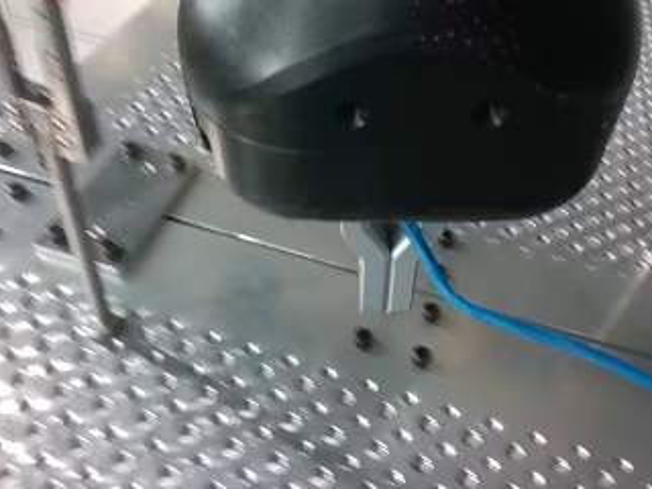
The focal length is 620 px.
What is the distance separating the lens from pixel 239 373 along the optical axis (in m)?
0.294

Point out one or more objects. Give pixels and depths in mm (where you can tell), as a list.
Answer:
- post (68, 153): 225 mm
- blue cable (553, 337)

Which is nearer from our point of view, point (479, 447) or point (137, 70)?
point (479, 447)

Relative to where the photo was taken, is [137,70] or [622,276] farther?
[137,70]

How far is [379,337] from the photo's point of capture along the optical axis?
12.50 inches

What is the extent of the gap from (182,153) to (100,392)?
0.577 feet

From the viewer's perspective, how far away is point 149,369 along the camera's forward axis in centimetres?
29.1

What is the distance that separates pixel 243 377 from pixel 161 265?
8.4 centimetres

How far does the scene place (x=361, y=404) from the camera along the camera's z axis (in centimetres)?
28.8

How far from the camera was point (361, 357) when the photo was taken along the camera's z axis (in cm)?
30.7

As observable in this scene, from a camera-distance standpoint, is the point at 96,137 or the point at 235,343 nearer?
the point at 96,137

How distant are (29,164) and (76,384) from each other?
0.163m

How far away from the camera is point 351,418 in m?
0.283

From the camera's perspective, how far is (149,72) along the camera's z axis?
0.466 m

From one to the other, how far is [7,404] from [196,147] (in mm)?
200

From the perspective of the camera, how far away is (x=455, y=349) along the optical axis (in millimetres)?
317

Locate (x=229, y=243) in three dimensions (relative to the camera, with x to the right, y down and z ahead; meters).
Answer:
(-0.055, -0.001, 0.353)

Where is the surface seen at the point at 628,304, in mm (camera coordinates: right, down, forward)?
(173, 34, 351)
